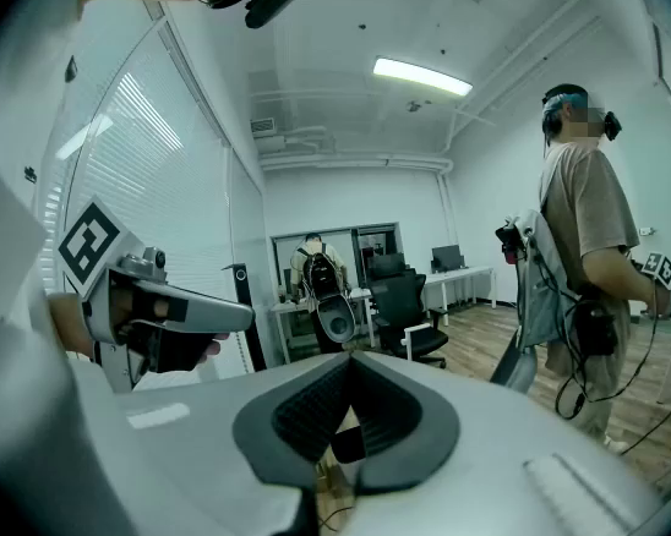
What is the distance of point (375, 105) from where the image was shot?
7.820 feet

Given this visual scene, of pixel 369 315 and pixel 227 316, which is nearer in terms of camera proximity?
pixel 227 316

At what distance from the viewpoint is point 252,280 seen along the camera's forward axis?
6.161 feet

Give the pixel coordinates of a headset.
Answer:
(554, 121)

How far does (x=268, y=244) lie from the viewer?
2.860m

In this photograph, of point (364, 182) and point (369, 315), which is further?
point (364, 182)

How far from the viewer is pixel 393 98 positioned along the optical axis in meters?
2.223

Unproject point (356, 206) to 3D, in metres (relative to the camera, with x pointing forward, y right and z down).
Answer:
(3.192, 0.373, -1.103)

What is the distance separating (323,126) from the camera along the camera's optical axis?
2510mm

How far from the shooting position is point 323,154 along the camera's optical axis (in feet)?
8.938

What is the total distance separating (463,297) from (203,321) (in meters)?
4.315

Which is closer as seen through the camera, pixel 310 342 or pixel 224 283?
pixel 224 283

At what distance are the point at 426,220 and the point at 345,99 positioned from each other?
2606 mm

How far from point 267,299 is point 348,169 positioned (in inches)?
103.37

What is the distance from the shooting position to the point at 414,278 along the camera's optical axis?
6.496 feet

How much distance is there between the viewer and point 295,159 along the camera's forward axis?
264.8cm

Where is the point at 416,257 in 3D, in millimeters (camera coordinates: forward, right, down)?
(3290, 1525, -192)

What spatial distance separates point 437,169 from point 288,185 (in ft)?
10.077
